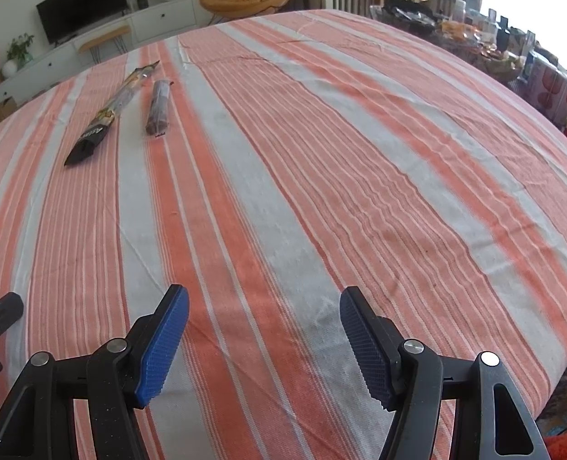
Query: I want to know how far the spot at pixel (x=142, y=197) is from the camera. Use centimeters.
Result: 17.9 cm.
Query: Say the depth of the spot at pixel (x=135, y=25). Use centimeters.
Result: 177.9 cm.
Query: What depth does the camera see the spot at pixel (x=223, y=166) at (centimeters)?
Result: 19.3 cm.
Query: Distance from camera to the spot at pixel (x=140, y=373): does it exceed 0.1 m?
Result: Nope.
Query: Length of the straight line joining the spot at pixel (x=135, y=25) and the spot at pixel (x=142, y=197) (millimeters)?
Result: 2717 mm.
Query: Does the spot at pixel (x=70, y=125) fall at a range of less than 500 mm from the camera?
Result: Yep.
